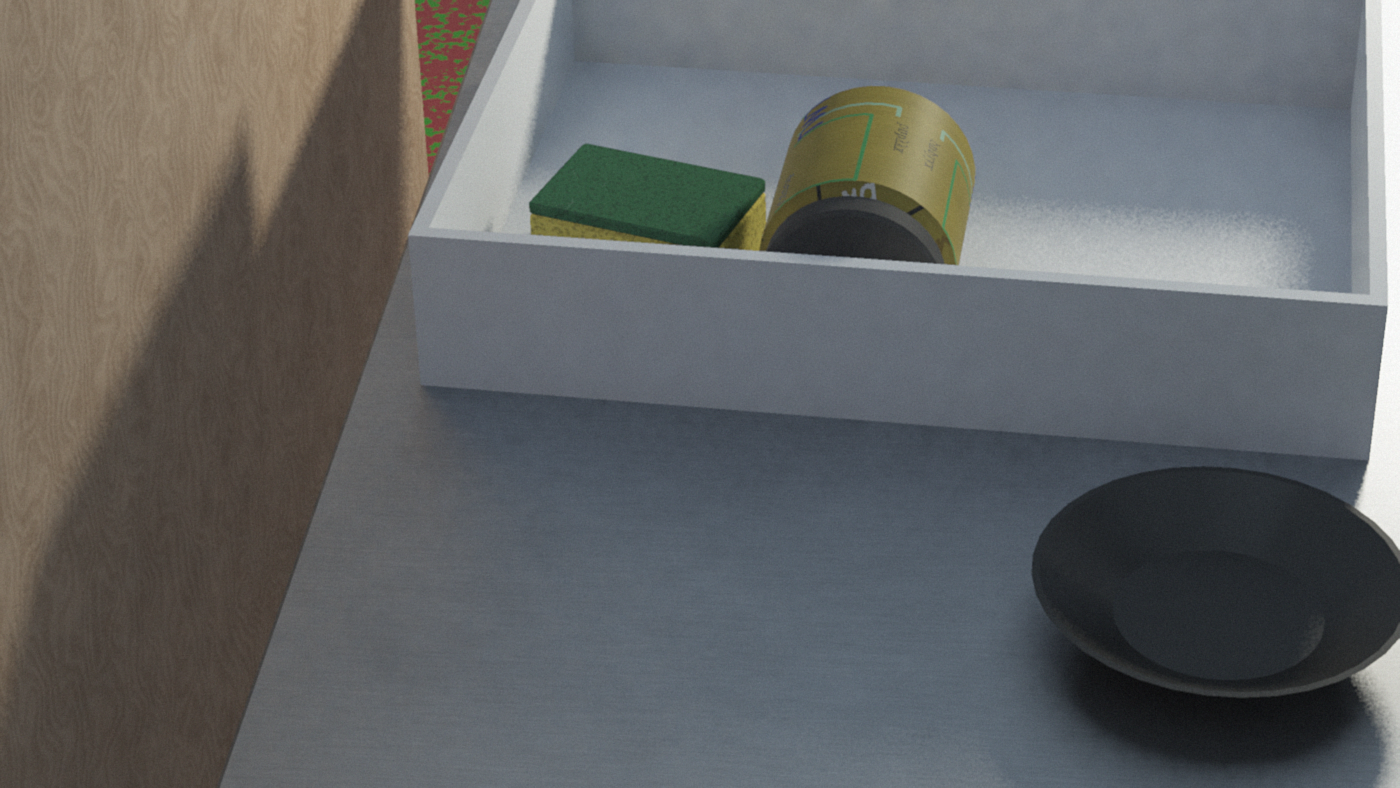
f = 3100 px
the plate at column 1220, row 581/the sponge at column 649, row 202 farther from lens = the sponge
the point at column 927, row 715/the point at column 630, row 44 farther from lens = the point at column 630, row 44
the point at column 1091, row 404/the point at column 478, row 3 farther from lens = the point at column 478, row 3
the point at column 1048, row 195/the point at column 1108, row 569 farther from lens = the point at column 1048, row 195
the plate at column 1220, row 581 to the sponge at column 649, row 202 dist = 1.1 feet
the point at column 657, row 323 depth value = 4.2 feet
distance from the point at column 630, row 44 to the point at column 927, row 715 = 1.7 feet
